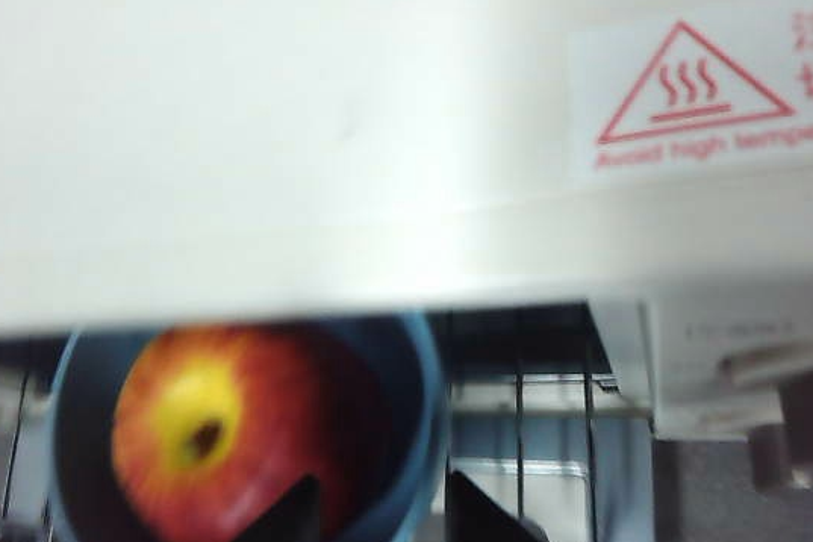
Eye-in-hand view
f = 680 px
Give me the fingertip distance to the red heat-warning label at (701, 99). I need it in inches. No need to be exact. The gap is 3 in.
